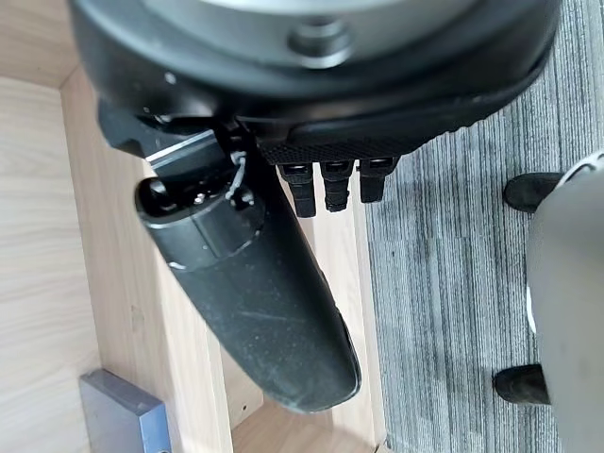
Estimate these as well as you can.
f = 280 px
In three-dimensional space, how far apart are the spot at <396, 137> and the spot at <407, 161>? 61.4 centimetres
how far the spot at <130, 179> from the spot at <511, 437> 83.1 centimetres
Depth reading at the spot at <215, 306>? 6.8 centimetres
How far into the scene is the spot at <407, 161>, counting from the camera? 62.3 centimetres
